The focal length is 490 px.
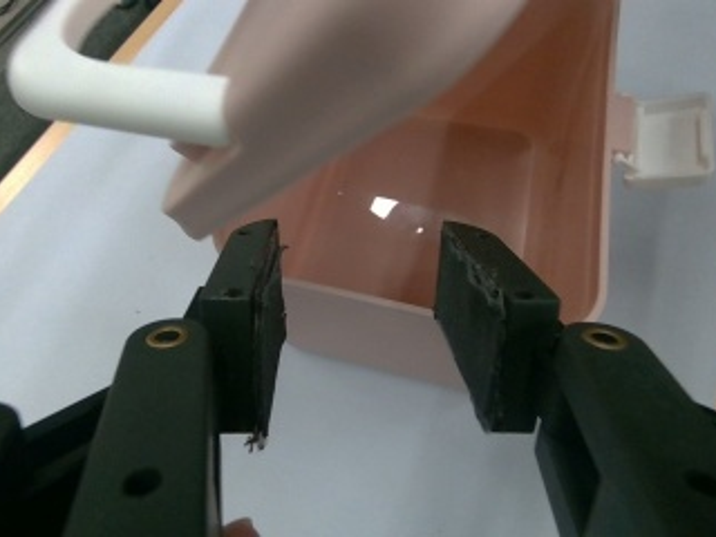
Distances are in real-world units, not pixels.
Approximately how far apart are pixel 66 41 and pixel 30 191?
0.308m

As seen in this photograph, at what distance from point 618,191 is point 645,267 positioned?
0.197ft

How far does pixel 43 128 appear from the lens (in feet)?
4.320

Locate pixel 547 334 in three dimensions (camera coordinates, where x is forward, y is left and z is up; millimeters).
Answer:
(81, -31, -11)

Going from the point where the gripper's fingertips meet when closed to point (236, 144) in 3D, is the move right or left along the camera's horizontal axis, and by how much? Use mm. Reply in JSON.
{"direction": "left", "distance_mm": 36}

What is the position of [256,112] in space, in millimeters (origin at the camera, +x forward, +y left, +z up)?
(121, 26, 39)

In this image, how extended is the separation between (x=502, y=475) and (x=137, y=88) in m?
0.262

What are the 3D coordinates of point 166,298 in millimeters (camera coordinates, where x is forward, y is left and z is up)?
(330, 133, -21)

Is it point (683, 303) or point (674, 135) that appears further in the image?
point (683, 303)

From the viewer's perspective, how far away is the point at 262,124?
123mm

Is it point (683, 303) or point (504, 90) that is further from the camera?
point (504, 90)

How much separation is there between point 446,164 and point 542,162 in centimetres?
6.9

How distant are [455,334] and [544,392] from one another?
0.079ft

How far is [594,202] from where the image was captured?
0.210 m

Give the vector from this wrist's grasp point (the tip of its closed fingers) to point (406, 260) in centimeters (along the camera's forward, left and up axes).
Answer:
(22.3, -2.9, 0.7)

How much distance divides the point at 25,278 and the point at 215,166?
290 mm

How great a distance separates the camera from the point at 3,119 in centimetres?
133.9

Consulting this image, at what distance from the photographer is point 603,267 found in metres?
0.184

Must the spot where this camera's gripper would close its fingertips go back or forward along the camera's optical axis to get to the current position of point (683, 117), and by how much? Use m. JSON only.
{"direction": "forward", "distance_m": 0.110}

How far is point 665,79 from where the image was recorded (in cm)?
39.8

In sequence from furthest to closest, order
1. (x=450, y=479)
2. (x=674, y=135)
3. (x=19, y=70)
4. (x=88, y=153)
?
(x=88, y=153)
(x=450, y=479)
(x=674, y=135)
(x=19, y=70)

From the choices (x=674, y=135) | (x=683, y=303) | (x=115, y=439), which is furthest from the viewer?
(x=683, y=303)

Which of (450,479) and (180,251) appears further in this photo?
(180,251)

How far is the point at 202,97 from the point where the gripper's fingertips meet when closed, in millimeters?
64

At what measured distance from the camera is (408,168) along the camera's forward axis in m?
0.368

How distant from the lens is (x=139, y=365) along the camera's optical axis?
0.065m

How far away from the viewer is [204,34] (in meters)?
0.448
